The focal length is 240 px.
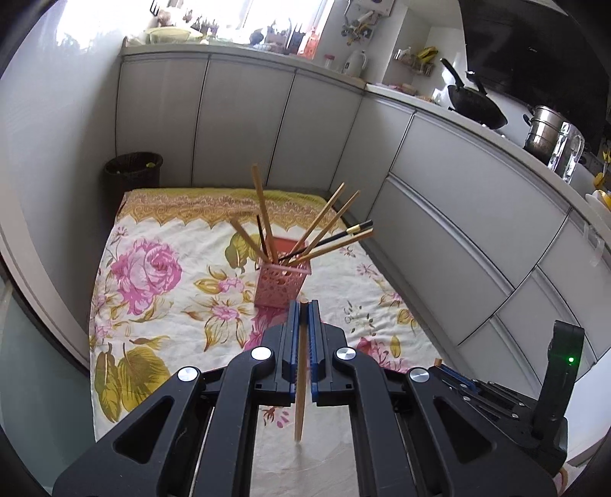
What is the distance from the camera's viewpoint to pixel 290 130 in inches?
41.43

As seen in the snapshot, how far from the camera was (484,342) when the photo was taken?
1.942 ft

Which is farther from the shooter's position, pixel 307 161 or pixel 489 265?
pixel 307 161

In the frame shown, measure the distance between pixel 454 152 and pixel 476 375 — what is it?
815 millimetres

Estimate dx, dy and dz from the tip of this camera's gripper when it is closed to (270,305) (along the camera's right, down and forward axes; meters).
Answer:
(-0.058, 0.057, 0.256)

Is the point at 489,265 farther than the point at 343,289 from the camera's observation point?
Yes

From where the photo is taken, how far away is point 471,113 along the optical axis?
2.339ft

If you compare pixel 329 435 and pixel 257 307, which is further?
pixel 257 307

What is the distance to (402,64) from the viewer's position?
1.12 meters

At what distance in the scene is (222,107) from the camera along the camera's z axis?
0.84 meters

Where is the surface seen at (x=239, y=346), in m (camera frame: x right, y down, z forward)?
(-0.098, 0.141, 0.316)

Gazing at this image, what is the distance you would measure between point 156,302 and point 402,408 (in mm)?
375

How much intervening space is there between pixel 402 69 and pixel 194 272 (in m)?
1.72

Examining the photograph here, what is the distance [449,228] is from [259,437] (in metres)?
0.83

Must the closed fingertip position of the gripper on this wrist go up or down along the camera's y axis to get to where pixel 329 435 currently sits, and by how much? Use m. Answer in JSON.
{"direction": "down", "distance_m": 0.211}

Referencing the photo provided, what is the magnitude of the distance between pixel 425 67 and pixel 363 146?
0.87m

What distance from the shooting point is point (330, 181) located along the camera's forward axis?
1.37 meters

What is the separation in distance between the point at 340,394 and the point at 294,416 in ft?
0.85

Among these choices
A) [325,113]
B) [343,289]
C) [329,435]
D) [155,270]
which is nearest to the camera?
[329,435]

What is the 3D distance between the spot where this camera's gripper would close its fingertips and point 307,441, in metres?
0.23

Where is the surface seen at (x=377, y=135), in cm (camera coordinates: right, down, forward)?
(34.3, -55.4, 100.3)

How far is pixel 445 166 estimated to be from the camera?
717mm

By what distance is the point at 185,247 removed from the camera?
421 millimetres

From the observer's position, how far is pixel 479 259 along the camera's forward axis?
629 mm

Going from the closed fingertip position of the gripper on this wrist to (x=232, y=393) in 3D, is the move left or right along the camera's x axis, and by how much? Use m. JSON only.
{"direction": "left", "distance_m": 0.022}

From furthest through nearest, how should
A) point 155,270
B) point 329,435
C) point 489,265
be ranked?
point 489,265
point 155,270
point 329,435

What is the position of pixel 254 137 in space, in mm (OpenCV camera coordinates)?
(-243, -533, 1010)
